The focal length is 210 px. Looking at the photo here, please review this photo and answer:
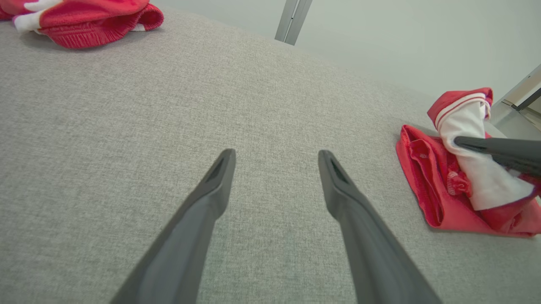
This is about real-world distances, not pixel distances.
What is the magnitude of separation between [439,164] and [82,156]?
32.0cm

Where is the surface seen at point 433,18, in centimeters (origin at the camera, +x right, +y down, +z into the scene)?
(53.5, -41.2, 65.5)

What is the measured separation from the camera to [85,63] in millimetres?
188

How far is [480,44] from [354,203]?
1.047m

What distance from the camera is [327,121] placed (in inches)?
9.50

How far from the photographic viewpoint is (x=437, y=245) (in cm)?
18.1

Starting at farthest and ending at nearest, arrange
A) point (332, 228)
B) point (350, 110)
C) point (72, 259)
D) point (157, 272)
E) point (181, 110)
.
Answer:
point (350, 110)
point (181, 110)
point (332, 228)
point (72, 259)
point (157, 272)

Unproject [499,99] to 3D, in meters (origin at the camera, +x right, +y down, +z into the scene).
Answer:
(1.028, -0.199, 0.874)

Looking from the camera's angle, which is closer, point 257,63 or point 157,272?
point 157,272

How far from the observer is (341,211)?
7.6 cm

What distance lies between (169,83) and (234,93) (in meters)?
0.065

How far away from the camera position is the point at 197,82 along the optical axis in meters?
0.216

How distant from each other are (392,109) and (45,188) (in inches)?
15.53

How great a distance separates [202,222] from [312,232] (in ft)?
0.349

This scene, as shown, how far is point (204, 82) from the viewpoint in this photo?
0.720 ft

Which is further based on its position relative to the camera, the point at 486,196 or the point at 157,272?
the point at 486,196

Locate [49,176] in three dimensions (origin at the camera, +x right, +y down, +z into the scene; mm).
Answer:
(-138, 21, 120)

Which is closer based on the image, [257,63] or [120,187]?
[120,187]

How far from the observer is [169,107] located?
182 millimetres

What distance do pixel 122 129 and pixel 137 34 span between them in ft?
0.533

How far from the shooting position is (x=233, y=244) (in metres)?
0.133

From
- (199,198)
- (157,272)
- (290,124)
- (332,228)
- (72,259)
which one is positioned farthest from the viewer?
(290,124)

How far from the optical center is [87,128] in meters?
0.146
